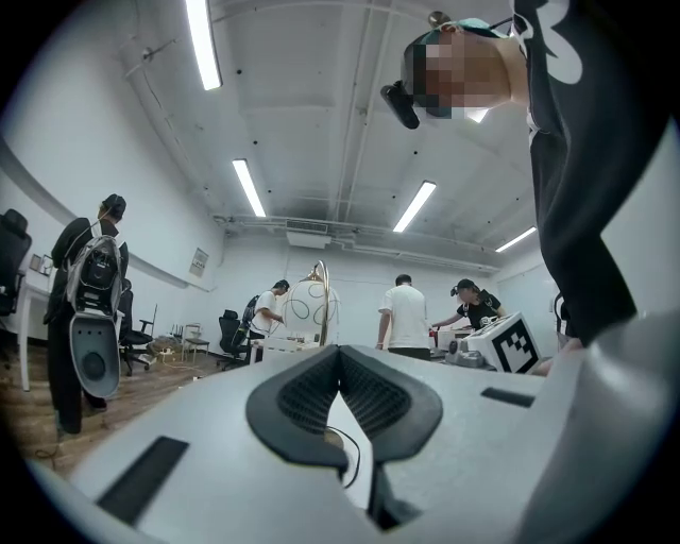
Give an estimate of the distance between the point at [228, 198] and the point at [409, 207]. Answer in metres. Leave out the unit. 3.43
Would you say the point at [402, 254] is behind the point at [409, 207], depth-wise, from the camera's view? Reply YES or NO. YES
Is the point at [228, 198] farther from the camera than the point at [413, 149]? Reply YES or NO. YES
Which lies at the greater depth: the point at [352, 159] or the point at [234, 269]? point at [234, 269]
